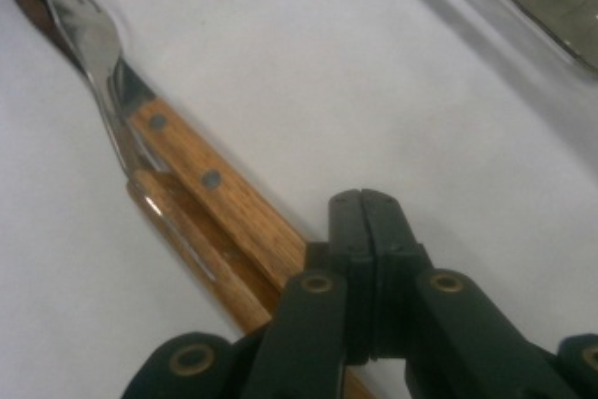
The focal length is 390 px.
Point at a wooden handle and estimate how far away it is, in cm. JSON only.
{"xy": [249, 219], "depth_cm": 11.1}
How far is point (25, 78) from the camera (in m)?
0.14
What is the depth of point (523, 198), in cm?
12.3
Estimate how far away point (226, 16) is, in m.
0.15
